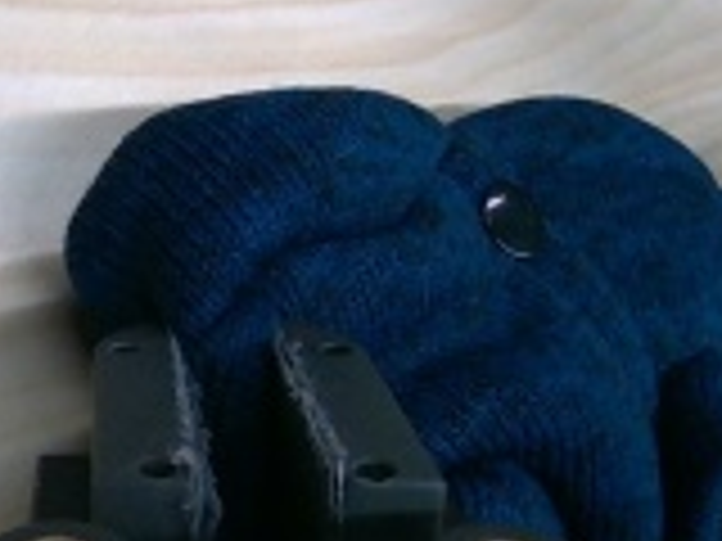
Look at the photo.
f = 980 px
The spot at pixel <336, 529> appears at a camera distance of 7.5 cm.
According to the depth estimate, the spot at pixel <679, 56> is 31.9 cm from the camera.
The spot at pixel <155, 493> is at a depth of 7.4 cm.
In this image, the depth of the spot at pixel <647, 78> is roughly 29.3 cm.
